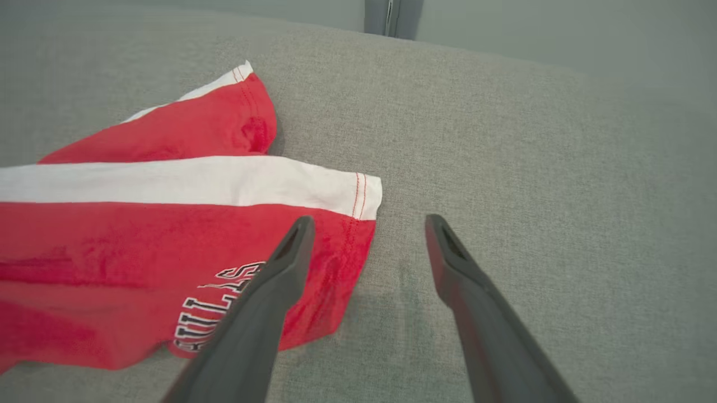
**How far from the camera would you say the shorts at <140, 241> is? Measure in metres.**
0.157 metres

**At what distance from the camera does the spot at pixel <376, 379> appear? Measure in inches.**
7.0 inches

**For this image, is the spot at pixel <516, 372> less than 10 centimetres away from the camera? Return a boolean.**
True

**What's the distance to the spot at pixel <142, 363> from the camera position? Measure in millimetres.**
173 millimetres

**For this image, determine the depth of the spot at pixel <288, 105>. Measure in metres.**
0.244 metres

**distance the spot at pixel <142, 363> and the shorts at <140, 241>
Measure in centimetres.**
8.5 centimetres

